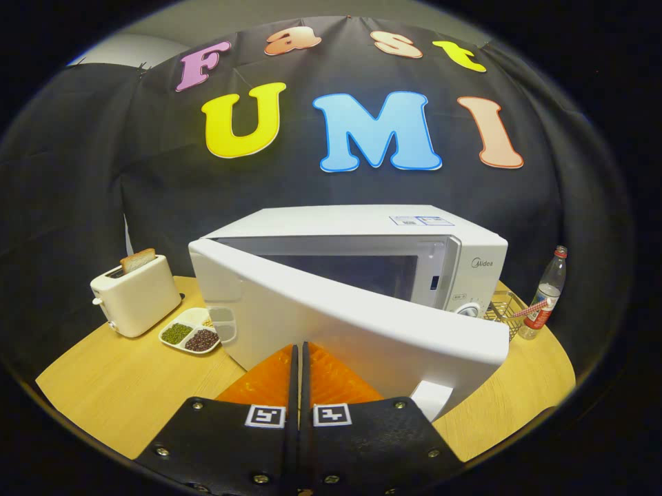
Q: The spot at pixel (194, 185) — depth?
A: about 62.4 centimeters
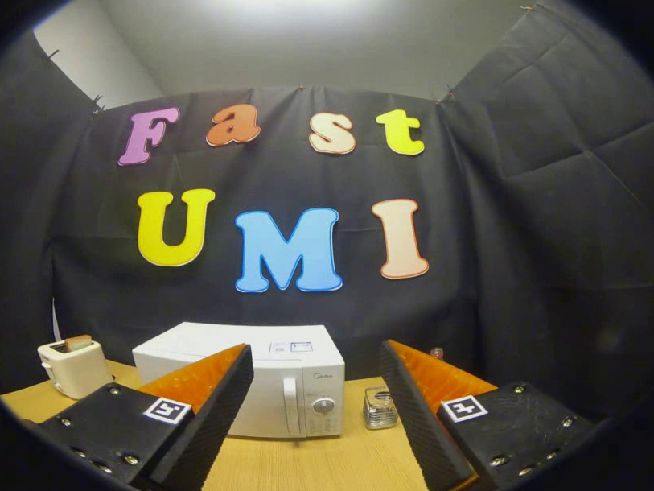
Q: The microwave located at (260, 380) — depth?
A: about 37.0 centimeters
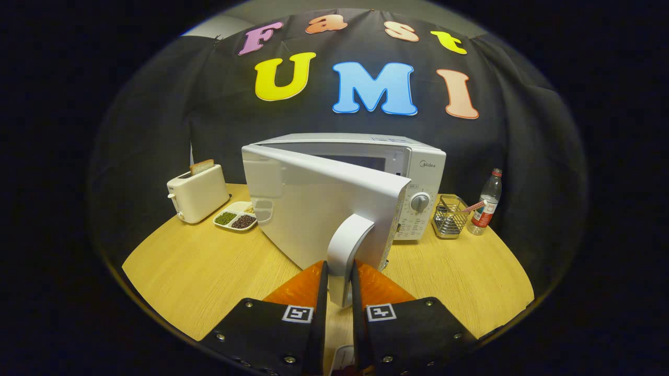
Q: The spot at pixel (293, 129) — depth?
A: about 67.1 centimeters
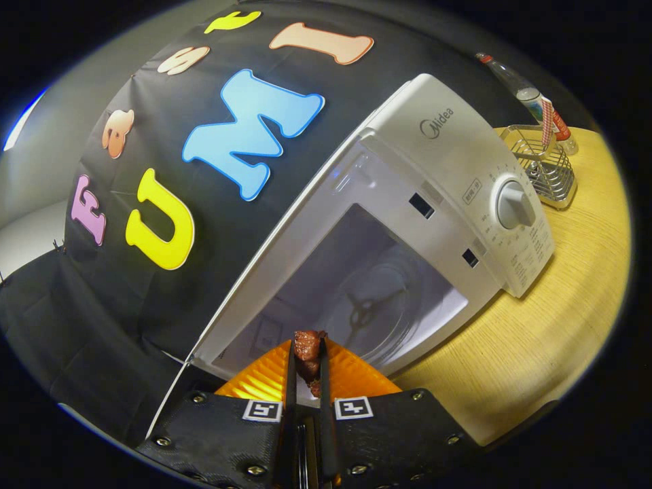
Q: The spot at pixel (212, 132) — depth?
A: about 45.2 centimeters
